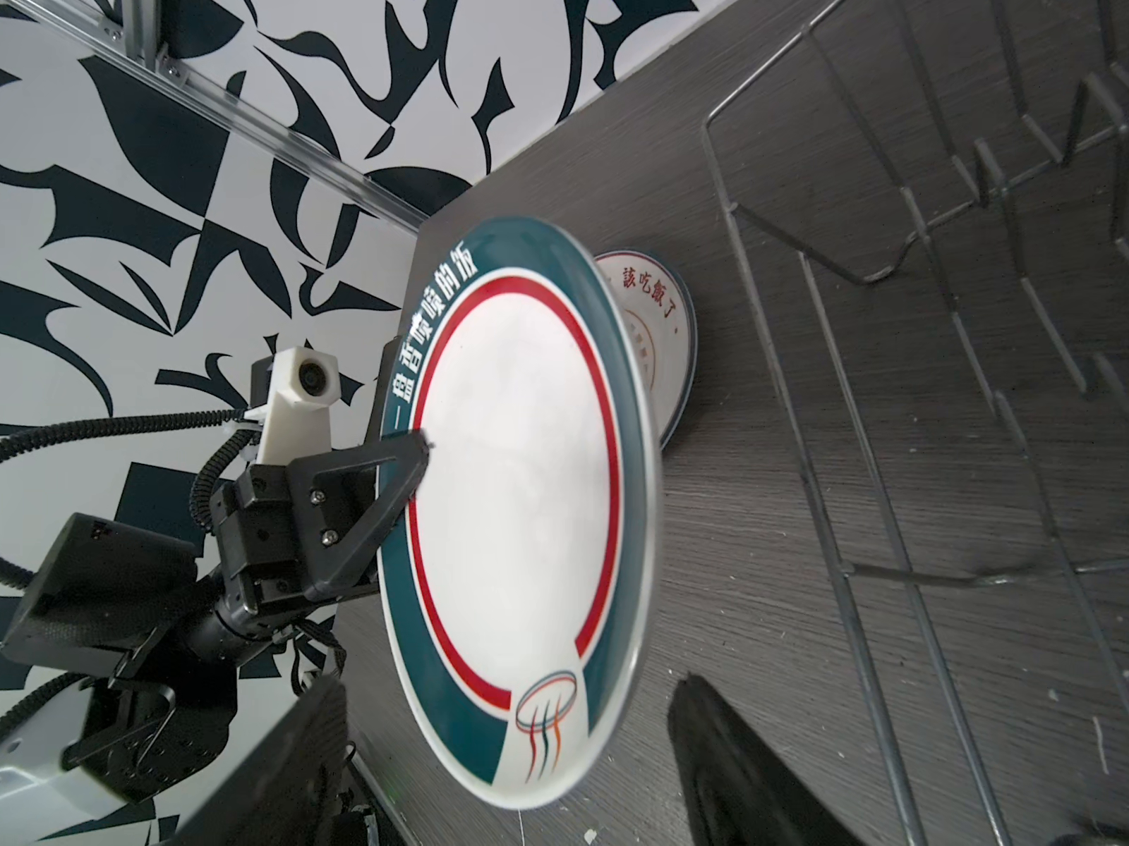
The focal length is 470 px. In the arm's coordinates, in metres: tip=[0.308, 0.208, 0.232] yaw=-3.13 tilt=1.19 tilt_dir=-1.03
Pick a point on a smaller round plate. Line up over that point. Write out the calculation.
Smaller round plate: pixel (648, 286)
Going straight down, the gripper lands at: (600, 695)
Offset right in the image ≈ -0.070 m, after correcting for the viewing angle (in raw pixels, the point is right of the landing spot)
Offset up in the image ≈ 0.262 m
Image right, in the arm's axes = (cos(yaw), sin(yaw)) = (cos(-3.13), sin(-3.13)) = (-1.000, -0.012)
Image up, in the arm's axes = (-sin(yaw), cos(yaw)) = (0.012, -1.000)
Move = offset right × image right + offset up × image up = -0.070 × (-1.000, -0.012) + 0.262 × (0.012, -1.000) = (0.073, -0.261) m
Target = tip + move = (0.308, 0.208) + (0.073, -0.261) = (0.381, -0.053) m
Distance to move = √(0.073² + (-0.261)²) = 0.271 m
Lined up before moving (within 0.02 m)? 0.271 ≥ 0.02, so no
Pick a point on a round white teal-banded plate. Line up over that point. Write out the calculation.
Round white teal-banded plate: pixel (516, 559)
Going straight down, the gripper lands at: (600, 695)
Offset right in the image ≈ -0.050 m
Offset up in the image ≈ 0.041 m
Image right, in the arm's axes = (cos(yaw), sin(yaw)) = (cos(-3.13), sin(-3.13)) = (-1.000, -0.012)
Image up, in the arm's axes = (-sin(yaw), cos(yaw)) = (0.012, -1.000)
Move = offset right × image right + offset up × image up = -0.050 × (-1.000, -0.012) + 0.041 × (0.012, -1.000) = (0.050, -0.040) m
Target = tip + move = (0.308, 0.208) + (0.050, -0.040) = (0.358, 0.168) m
Distance to move = √(0.050² + (-0.040)²) = 0.064 m
Lined up before moving (within 0.02 m)? 0.064 ≥ 0.02, so no
